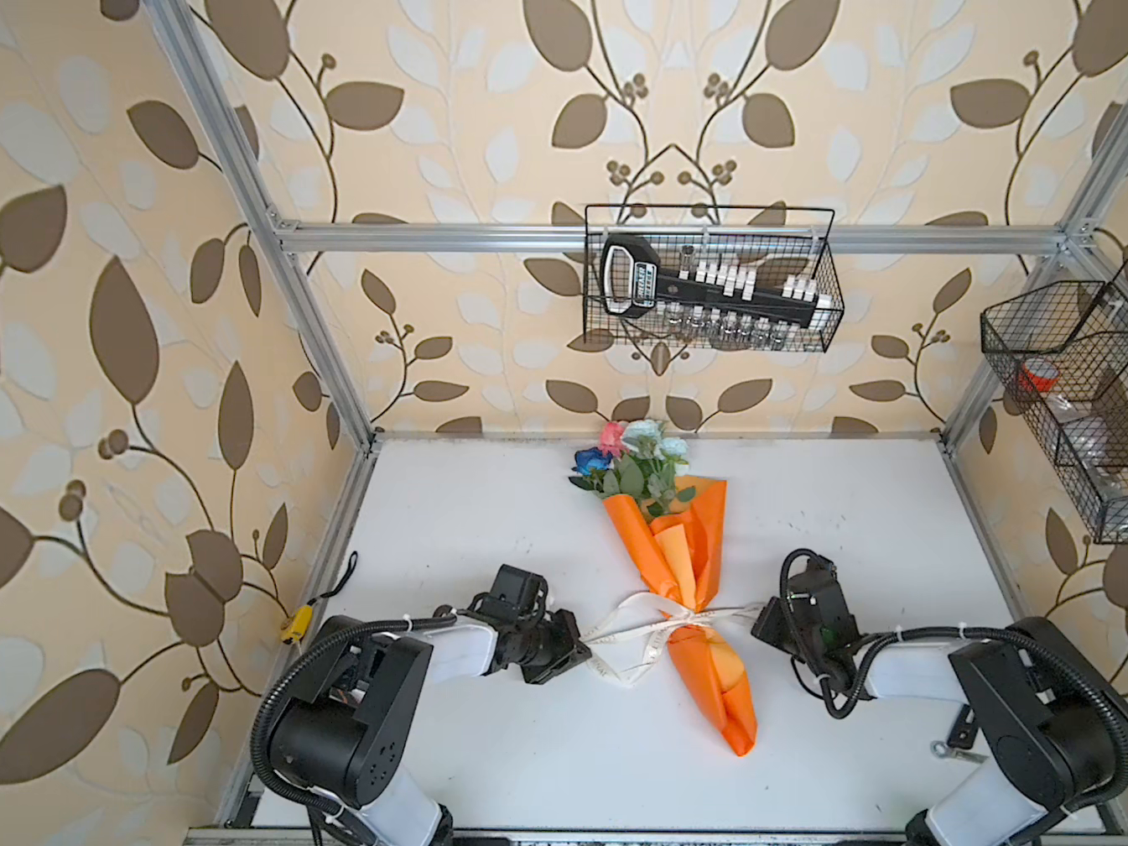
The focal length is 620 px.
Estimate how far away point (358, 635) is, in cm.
52.9
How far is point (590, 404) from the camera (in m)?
1.209
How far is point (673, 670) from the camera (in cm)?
91.3
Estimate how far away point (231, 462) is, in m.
0.872
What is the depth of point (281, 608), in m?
1.000
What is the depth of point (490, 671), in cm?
69.0
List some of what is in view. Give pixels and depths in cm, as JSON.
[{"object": "pale blue fake flower", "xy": [654, 458], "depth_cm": 116.1}, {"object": "yellow tape measure", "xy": [300, 624], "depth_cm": 98.2}]
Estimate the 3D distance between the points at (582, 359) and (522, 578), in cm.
50.4
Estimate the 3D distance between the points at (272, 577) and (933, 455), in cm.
120.4
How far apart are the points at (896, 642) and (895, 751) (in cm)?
28.8
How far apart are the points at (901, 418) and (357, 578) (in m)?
1.064
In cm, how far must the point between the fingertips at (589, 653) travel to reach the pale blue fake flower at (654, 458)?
39.8
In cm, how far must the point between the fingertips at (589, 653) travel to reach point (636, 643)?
7.3
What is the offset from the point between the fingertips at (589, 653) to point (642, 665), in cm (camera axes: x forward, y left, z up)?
-0.8, -8.1, -1.6
